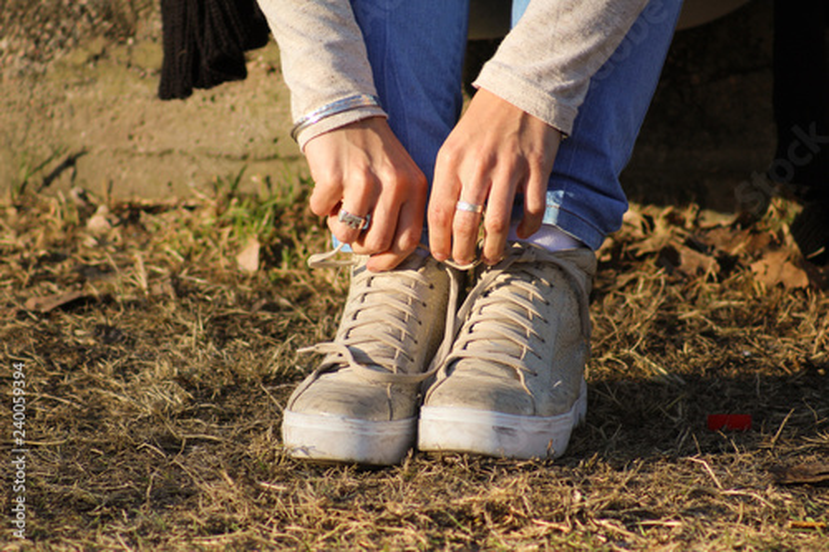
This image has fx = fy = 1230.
From the lens, the sneaker sole located at x=498, y=431 is about 75.9 cm away.
Straight-line distance, the white sneaker located at x=516, y=360 to the sneaker sole located at x=498, y=431: 5.8 cm.
From where the picture was taken, the white sneaker located at x=516, y=360 is about 79.7 cm away.
